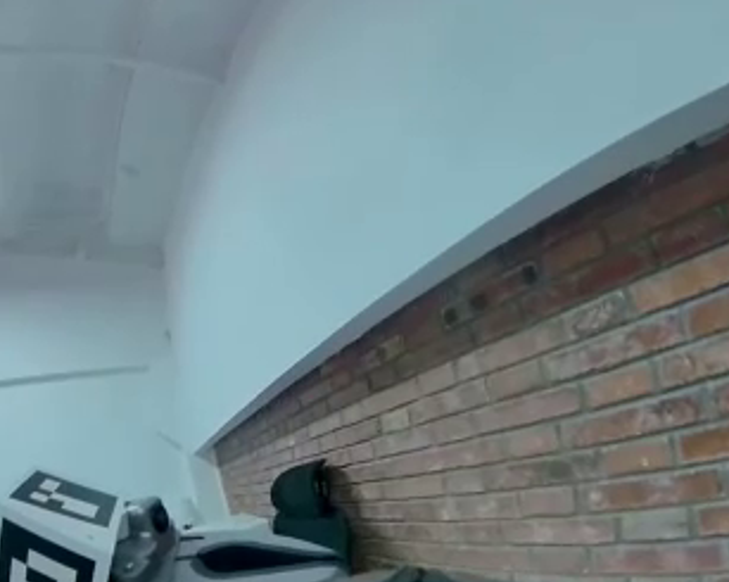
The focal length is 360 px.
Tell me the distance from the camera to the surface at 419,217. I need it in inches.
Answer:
24.3
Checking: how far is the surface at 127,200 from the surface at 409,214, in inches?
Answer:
93.2
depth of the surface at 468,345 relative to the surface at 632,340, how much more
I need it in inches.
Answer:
9.6
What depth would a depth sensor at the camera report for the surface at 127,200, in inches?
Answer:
90.5
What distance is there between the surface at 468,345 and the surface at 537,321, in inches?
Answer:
6.1
